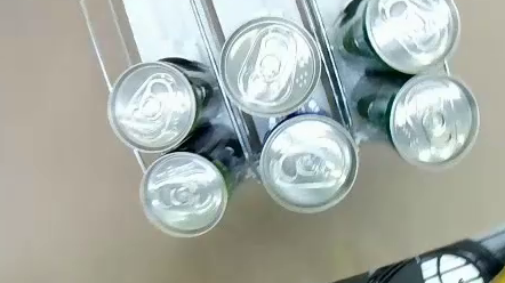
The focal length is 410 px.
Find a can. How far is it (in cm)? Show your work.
Location: (270, 57)
Edges: (234, 101), (305, 30)
Size in pixels = √((305 − 234)² + (101 − 30)²) = 100 px
Actual size ≈ 5.1 cm
Depth = focal length × actual size / size in pixels = 410 × 5.1 / 100 = 20.9 cm
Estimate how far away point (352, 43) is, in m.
0.26
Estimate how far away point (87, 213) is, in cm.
36.3
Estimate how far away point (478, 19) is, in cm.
33.3
